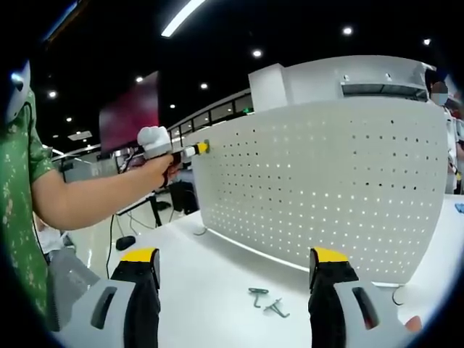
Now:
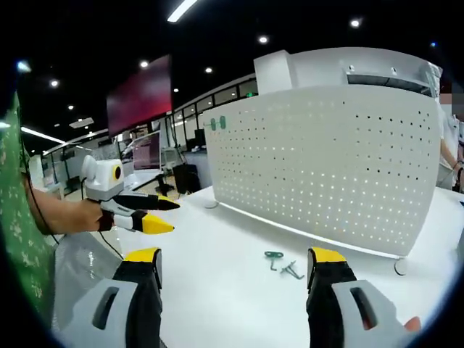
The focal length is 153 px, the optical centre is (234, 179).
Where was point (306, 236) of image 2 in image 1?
[296, 268]
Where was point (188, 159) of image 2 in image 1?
[184, 176]
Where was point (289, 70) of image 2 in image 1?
[284, 85]
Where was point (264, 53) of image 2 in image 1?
[258, 67]
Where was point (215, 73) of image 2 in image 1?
[210, 89]
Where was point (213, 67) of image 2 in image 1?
[208, 82]
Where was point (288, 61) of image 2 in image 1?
[282, 75]
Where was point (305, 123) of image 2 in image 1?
[292, 148]
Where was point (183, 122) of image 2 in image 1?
[180, 138]
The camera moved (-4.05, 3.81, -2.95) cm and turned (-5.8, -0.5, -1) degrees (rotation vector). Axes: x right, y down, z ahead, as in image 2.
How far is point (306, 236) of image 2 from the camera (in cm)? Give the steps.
Same point in image 1: (296, 268)
Lens distortion: too large to triangulate
Depth by eye: about 36.3 cm
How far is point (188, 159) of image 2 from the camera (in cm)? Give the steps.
Same point in image 1: (184, 176)
Lens distortion: small
Corrected for the turn = (184, 176) rotated by (5.8, 0.5, 1) degrees = (185, 160)
Parallax in x = 185 - 188 = -3 px, too small to triangulate
Depth by eye: about 286.3 cm
